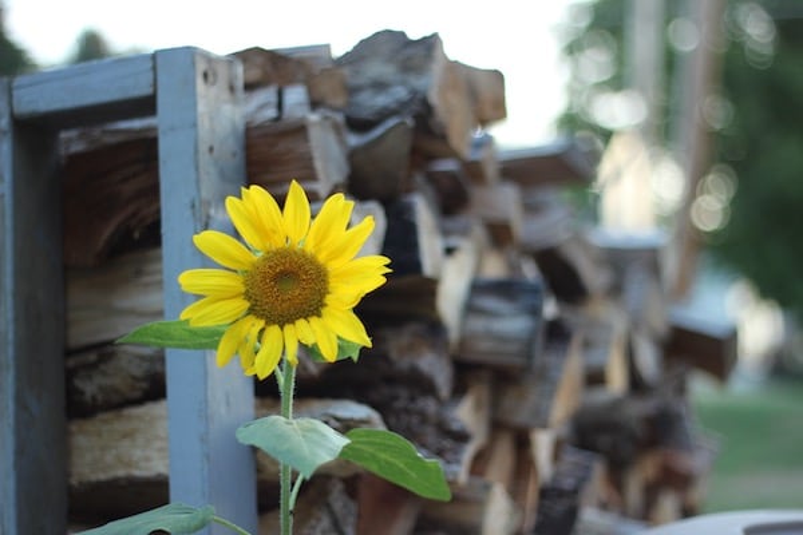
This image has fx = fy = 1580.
The longest measurement of the yellow petal seen at x=214, y=310 is around 0.052 m.
For the sunflower, the width is 0.140 m.
For the sunflower center, the width is 0.055 m.
